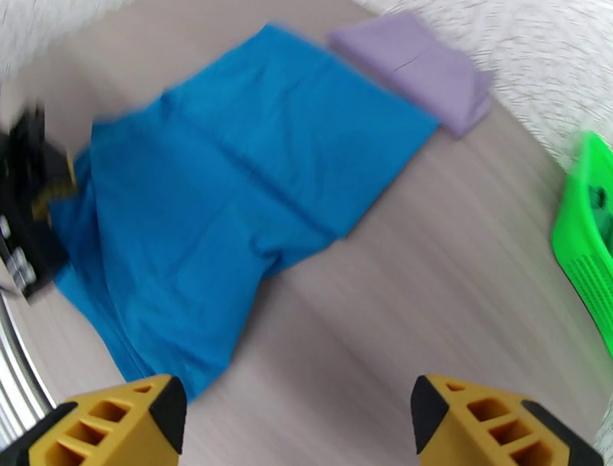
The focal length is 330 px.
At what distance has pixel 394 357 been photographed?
24.3cm

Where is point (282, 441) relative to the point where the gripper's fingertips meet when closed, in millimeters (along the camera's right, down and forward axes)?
(-19, 106, 116)

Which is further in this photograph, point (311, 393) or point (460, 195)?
point (460, 195)

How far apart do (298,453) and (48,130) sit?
0.441m

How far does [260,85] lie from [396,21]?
27.0 cm

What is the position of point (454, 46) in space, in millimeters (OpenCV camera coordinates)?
(262, -331, 437)

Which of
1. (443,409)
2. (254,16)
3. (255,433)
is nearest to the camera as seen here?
(443,409)

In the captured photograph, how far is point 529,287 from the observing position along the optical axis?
0.947 feet

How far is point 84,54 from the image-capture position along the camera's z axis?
0.344 meters

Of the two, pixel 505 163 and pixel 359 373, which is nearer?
pixel 359 373

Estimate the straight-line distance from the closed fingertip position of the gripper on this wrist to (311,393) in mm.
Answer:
152

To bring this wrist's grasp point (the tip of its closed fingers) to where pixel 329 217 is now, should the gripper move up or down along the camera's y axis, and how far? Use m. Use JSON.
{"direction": "up", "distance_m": 0.065}

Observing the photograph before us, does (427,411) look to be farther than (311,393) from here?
No

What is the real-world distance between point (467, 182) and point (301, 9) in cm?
38.4

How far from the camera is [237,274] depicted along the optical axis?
0.245 meters

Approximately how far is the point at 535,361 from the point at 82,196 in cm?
49.9

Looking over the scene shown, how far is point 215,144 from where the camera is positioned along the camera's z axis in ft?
0.970

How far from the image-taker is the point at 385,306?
0.853 ft

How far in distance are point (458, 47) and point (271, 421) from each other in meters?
0.594

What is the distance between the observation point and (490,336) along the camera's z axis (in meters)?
0.261

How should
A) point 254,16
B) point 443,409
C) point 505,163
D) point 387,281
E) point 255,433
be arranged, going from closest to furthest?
point 443,409
point 255,433
point 387,281
point 505,163
point 254,16

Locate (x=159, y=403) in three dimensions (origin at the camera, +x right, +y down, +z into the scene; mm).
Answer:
(-40, 46, 72)

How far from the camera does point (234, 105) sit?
317 millimetres

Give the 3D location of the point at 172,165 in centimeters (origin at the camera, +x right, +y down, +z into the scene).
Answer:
(-12.4, -6.6, 28.1)

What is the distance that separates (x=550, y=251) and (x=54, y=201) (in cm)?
56.7

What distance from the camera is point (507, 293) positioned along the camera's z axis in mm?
282

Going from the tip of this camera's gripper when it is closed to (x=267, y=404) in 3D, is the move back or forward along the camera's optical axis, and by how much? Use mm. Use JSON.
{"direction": "forward", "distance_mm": 127}
